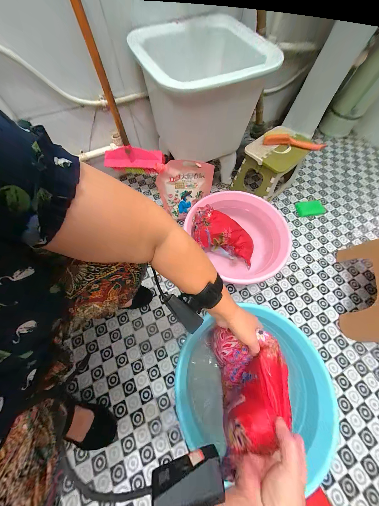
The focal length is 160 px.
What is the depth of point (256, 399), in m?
0.25
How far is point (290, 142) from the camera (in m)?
0.58
